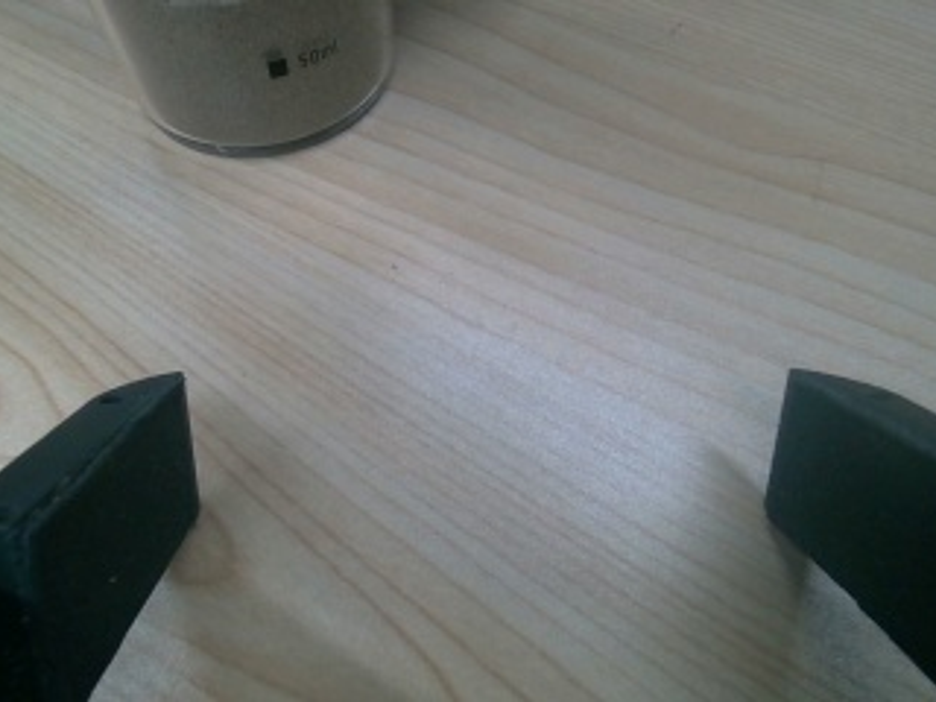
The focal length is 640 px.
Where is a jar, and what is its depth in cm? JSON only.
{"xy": [253, 57], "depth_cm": 14.2}
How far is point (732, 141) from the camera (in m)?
0.166
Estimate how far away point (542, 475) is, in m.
0.125
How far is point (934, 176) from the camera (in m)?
0.159
